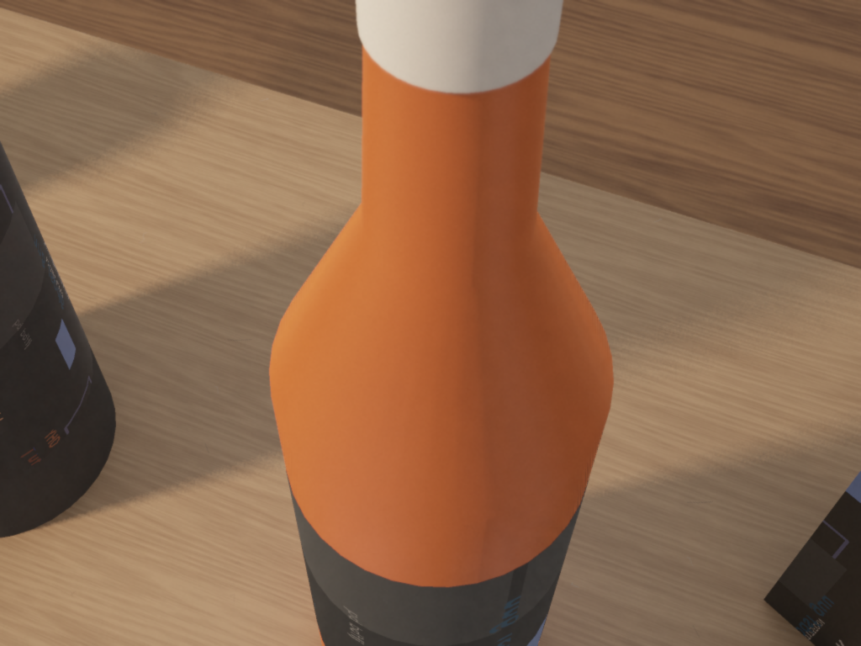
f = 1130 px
**how about the point at (50,238), is it farther than 80 cm from the camera
Answer yes or no.**
no

**how about the point at (853,332), is it farther than 110 cm from the camera
Answer yes or no.**
no

**how about the point at (449,13), is it farther than 7.6 cm from the camera
Answer yes or no.**
yes

**how about the point at (18,200), is it farther than 17 cm from the camera
Answer yes or no.**
yes

